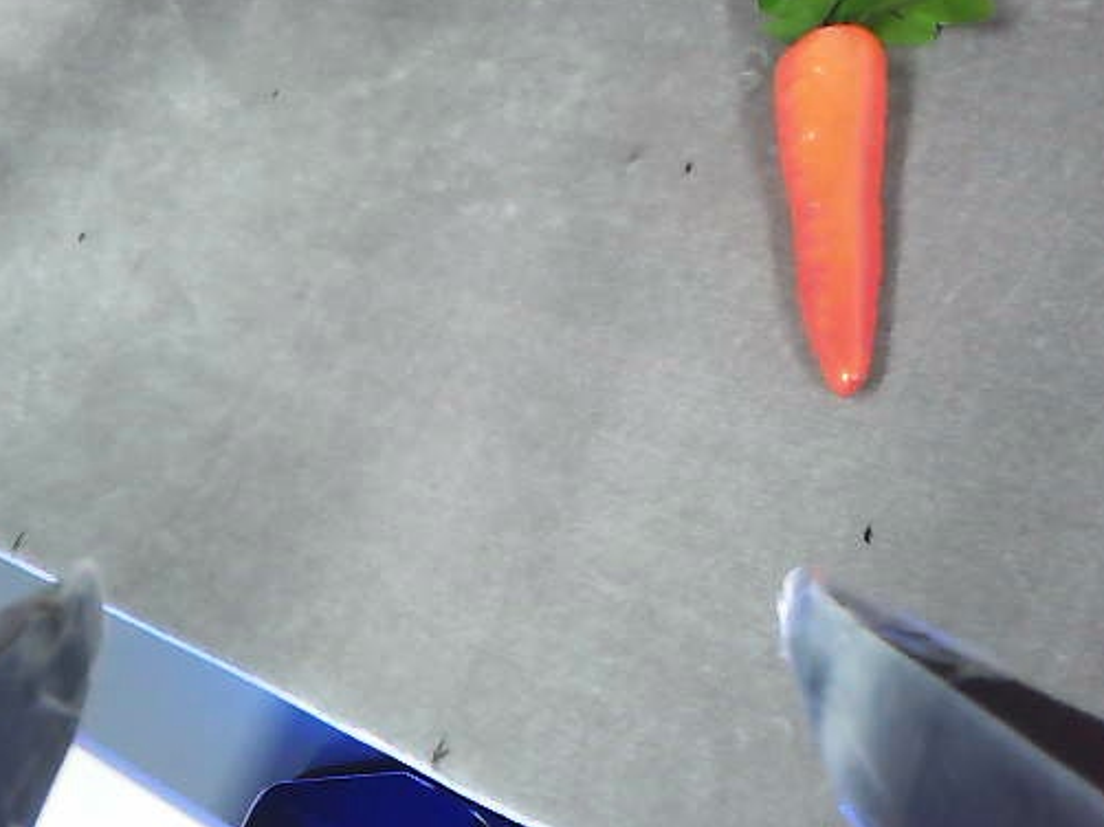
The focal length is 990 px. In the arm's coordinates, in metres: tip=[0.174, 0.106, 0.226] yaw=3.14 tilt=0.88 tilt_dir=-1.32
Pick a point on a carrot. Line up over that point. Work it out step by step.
Carrot: pixel (836, 23)
Going straight down, the gripper lands at: (639, 786)
Error right in the picture: about 0.100 m
Error up in the picture: about 0.264 m
Picture right, in the arm's axes = (cos(yaw), sin(yaw)) = (cos(3.14), sin(3.14)) = (-1.000, 0.002)
Picture up, in the arm's axes = (-sin(yaw), cos(yaw)) = (-0.002, -1.000)
Move = error right * picture right + error up * picture up = 0.100 * (-1.000, 0.002) + 0.264 * (-0.002, -1.000) = (-0.101, -0.264) m
Goal = tip + move = (0.174, 0.106) + (-0.101, -0.264) = (0.073, -0.158) m
Distance to move = sqrt((-0.101)^2 + (-0.264)^2) = 0.283 m
Already lined up (within 0.02 m)? 0.283 >= 0.02, so no
